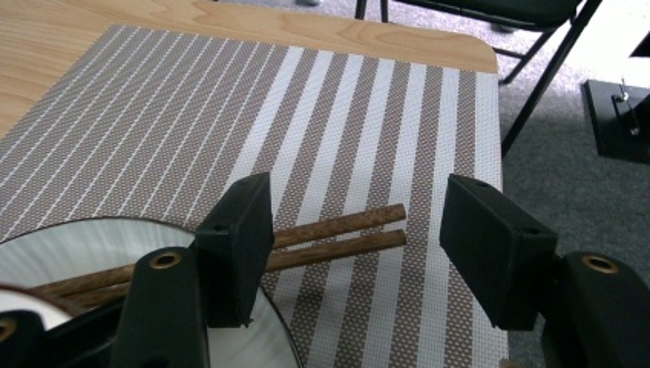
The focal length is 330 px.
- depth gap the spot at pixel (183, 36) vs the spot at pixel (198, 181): 7.0 centimetres
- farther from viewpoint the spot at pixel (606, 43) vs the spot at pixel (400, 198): the spot at pixel (606, 43)
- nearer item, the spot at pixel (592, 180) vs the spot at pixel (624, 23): the spot at pixel (592, 180)
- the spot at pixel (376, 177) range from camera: 18.7 centimetres
